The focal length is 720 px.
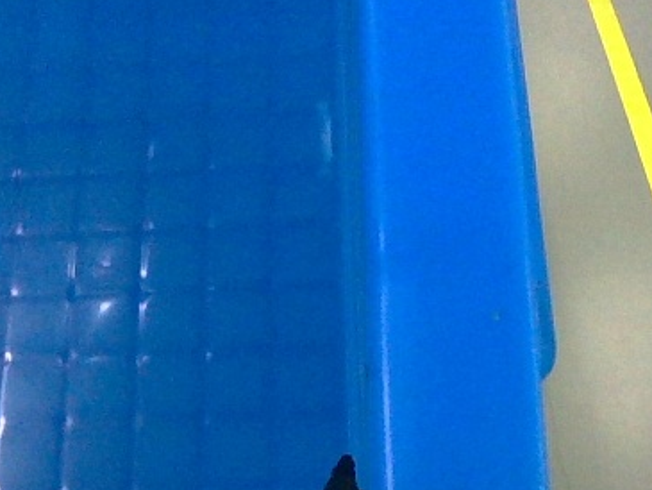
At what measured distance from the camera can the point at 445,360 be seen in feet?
0.21

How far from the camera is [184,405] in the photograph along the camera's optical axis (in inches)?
8.82

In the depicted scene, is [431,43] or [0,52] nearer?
[431,43]

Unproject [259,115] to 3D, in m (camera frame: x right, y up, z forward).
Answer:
(-0.023, 0.045, 0.258)

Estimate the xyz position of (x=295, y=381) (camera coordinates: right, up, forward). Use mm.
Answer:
(-10, -44, 225)

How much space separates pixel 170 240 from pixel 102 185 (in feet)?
0.11

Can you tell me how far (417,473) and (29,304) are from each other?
20.5 centimetres

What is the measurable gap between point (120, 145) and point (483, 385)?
21.6 centimetres

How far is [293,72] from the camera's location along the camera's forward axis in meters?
0.26

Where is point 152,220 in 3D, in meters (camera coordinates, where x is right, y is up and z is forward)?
(-0.059, 0.008, 0.247)

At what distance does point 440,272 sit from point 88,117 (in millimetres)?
221

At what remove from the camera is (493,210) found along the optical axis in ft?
0.23

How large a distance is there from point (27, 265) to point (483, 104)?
0.21m

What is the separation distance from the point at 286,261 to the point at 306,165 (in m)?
0.04

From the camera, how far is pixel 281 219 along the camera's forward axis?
24.4 cm

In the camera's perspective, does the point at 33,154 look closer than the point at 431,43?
No

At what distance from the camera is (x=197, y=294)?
0.777 ft

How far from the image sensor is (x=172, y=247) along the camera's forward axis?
24.3cm

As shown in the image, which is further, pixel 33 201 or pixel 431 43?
pixel 33 201

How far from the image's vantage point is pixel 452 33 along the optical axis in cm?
7.6

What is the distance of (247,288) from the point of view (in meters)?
0.24
